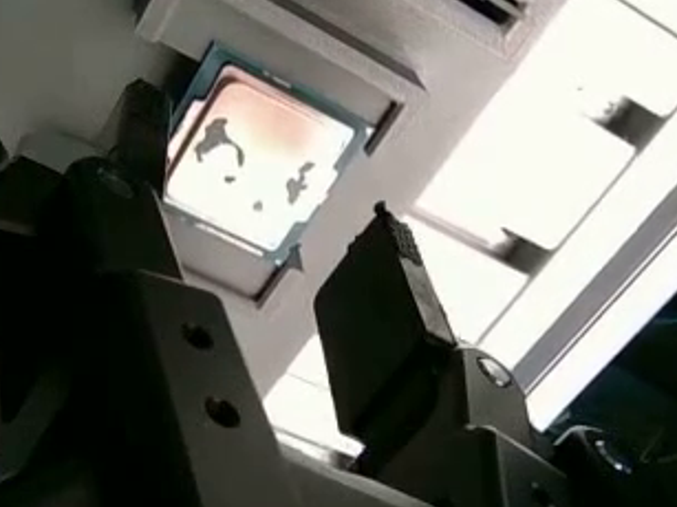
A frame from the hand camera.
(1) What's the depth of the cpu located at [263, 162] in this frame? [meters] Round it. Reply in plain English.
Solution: Relative to the camera, the cpu located at [263, 162] sits at a depth of 0.18 meters.
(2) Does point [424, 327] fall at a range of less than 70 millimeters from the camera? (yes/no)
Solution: No.
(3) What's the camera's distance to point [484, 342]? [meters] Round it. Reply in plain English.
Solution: The estimated depth of point [484, 342] from the camera is 0.24 meters.
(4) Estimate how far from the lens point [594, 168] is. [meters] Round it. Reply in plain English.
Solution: Point [594, 168] lies at roughly 0.22 meters from the camera.
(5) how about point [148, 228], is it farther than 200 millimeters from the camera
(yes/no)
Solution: No.
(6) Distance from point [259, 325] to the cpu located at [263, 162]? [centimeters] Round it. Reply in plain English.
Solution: The actual distance between the cpu located at [263, 162] and point [259, 325] is close to 5 centimeters.
